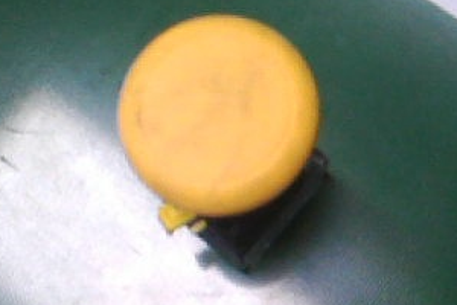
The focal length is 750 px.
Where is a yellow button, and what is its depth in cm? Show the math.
Pixel: (220, 102)
Edge pixels: (148, 185), (290, 42)
Span in the image = sqrt((290 - 148)^2 + (185 - 42)^2) = 202 px
True span: about 3.6 cm
Depth = focal length * true span / span in the image = 750 * 3.6 / 202 = 13.4 cm
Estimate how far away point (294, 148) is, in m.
0.131
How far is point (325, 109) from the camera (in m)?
0.214
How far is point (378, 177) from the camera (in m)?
0.209
